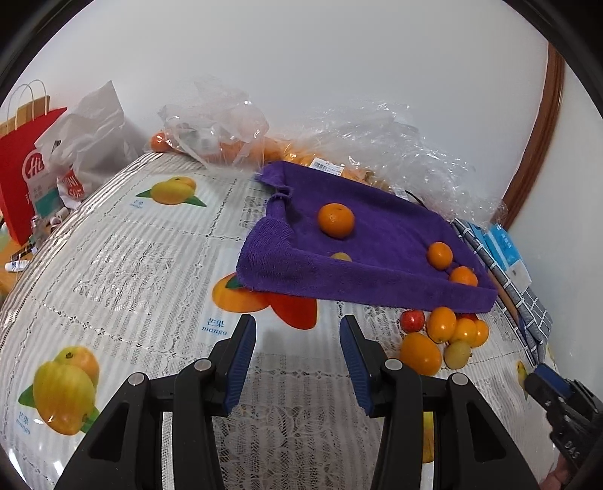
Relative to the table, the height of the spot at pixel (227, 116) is 9 centimetres.
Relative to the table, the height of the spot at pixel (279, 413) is 0 centimetres.
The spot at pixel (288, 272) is 2 centimetres above the table.
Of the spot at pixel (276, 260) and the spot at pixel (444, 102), the spot at pixel (276, 260) is lower.
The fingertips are 3 centimetres off the table.
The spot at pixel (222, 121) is 8 centimetres above the table.
